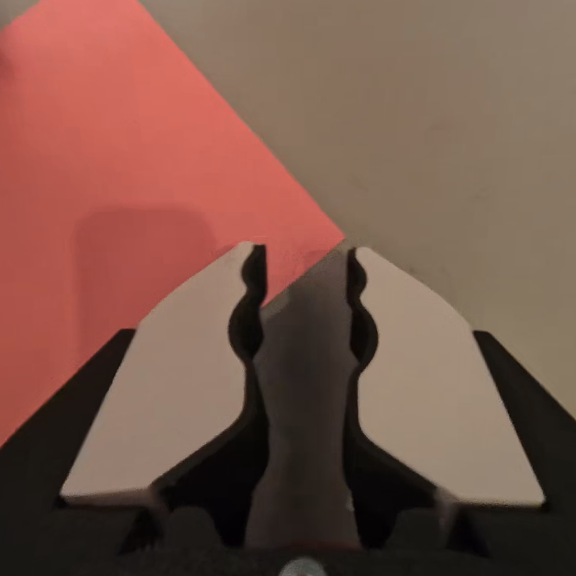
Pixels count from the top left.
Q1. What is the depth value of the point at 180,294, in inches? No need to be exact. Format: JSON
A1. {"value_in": 4}

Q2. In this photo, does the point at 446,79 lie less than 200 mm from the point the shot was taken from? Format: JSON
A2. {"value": true}

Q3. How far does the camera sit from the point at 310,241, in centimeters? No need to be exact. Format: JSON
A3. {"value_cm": 16}

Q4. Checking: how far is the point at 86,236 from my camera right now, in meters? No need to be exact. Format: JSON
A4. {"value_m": 0.17}

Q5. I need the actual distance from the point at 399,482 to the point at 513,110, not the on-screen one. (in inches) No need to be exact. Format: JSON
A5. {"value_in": 6}

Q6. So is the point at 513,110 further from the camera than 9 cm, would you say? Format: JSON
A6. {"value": true}

